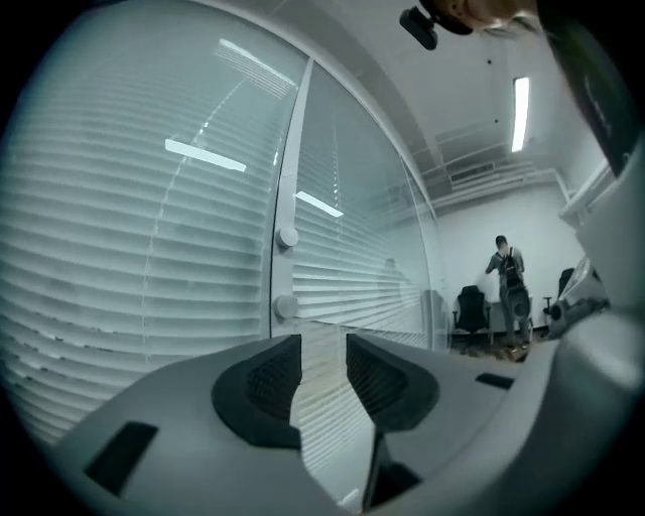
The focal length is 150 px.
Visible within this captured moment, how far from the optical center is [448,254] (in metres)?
2.764

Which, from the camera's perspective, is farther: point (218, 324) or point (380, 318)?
point (380, 318)

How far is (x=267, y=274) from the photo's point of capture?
0.211 meters

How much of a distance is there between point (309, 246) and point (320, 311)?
0.131 metres

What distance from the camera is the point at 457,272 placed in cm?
261.5

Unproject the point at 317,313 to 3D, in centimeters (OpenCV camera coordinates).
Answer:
(-1.1, 10.7, 28.1)

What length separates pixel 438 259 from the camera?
1.846 m

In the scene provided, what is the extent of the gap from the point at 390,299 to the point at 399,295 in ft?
0.301

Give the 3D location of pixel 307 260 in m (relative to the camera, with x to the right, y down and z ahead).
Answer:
(-0.030, 0.004, 0.289)

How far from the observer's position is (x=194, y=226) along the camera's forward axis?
16.2 centimetres

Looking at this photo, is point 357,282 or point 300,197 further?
point 357,282

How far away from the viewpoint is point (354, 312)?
1.167 ft

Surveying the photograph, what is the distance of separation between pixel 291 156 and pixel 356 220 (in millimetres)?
254

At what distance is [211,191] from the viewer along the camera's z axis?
18.1cm

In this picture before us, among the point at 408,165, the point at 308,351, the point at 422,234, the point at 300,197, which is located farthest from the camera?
the point at 408,165

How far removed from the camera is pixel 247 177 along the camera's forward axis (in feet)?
0.736

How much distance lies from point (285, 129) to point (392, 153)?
1.192 m
